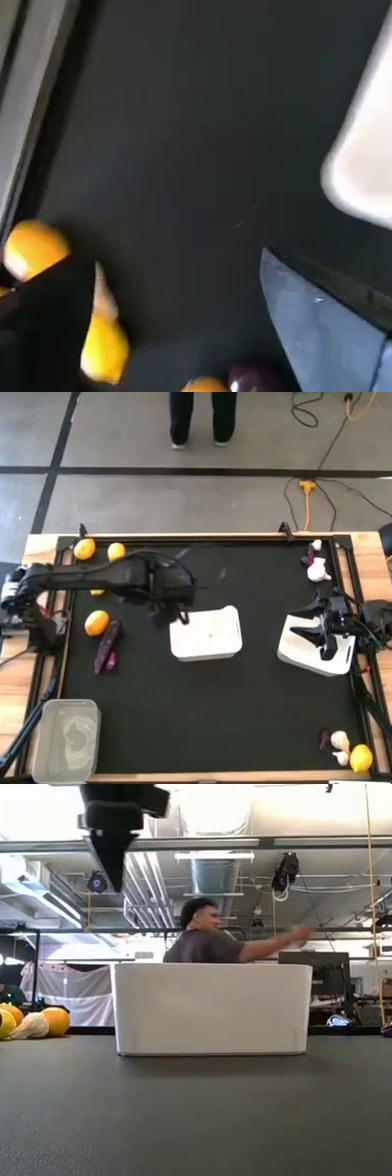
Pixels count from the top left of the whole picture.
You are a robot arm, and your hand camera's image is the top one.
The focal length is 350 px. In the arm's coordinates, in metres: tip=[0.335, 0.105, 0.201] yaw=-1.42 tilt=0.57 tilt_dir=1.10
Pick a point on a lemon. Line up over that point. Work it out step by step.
Lemon: pixel (35, 250)
Going straight down, the gripper lands at: (276, 216)
Error right in the image ≈ -0.229 m
Error up in the image ≈ -0.039 m
Image right, in the arm's axes = (cos(yaw), sin(yaw)) = (cos(-1.42), sin(-1.42)) = (0.150, -0.989)
Image up, in the arm's axes = (-sin(yaw), cos(yaw)) = (0.989, 0.150)
Move = error right * image right + error up * image up = -0.229 * (0.150, -0.989) + (-0.039) * (0.989, 0.150) = (-0.073, 0.221) m
Goal = tip + move = (0.335, 0.105) + (-0.073, 0.221) = (0.262, 0.326) m
Distance to move = sqrt((-0.073)^2 + 0.221^2) = 0.233 m
Lined up already (within 0.02 m)? 0.233 >= 0.02, so no
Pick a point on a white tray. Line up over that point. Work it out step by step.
White tray: pixel (386, 186)
Going straight down, the gripper lands at: (276, 216)
Error right in the image ≈ 0.075 m
Error up in the image ≈ 0.024 m
Image right, in the arm's axes = (cos(yaw), sin(yaw)) = (cos(-1.42), sin(-1.42)) = (0.150, -0.989)
Image up, in the arm's axes = (-sin(yaw), cos(yaw)) = (0.989, 0.150)
Move = error right * image right + error up * image up = 0.075 * (0.150, -0.989) + 0.024 * (0.989, 0.150) = (0.035, -0.071) m
Goal = tip + move = (0.335, 0.105) + (0.035, -0.071) = (0.370, 0.034) m
Distance to move = sqrt(0.035^2 + (-0.071)^2) = 0.079 m
Lined up already (within 0.02 m)? 0.079 >= 0.02, so no
